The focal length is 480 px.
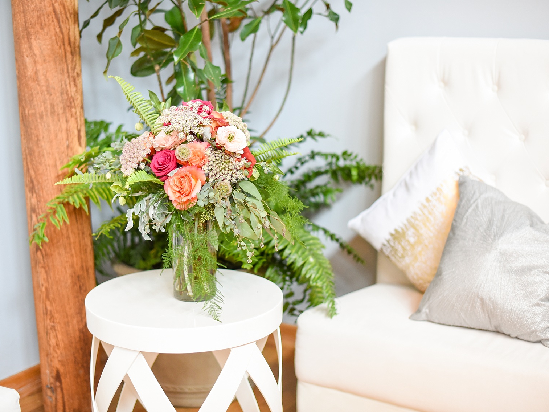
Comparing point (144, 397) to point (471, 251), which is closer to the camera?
point (144, 397)

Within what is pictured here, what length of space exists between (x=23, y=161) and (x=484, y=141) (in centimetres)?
148

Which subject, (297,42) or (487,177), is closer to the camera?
(487,177)

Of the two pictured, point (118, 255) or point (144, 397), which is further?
point (118, 255)

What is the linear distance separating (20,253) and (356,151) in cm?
132

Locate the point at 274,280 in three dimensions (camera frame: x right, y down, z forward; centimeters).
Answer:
(0, 25, 165)

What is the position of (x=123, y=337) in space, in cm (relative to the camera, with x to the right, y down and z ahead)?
(-33, 29, 105)

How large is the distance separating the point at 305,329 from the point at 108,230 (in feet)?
2.05

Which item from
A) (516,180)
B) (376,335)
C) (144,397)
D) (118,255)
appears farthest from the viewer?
(118,255)

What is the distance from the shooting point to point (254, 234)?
112 centimetres

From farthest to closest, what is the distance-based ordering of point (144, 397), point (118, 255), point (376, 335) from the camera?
point (118, 255)
point (376, 335)
point (144, 397)

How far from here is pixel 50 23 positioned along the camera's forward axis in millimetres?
1405

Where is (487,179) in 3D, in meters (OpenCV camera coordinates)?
(0.70, -0.09, 1.60)

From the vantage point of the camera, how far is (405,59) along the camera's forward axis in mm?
1694

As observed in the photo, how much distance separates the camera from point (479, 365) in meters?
1.16

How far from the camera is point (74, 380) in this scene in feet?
5.11

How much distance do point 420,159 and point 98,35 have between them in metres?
1.21

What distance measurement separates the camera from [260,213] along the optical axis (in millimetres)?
1092

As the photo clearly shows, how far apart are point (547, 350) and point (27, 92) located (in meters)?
1.57

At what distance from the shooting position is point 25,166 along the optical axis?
1463 millimetres

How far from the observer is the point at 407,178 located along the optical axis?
63.3 inches

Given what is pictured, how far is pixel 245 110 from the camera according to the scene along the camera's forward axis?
1.90m

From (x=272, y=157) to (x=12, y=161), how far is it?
97 cm
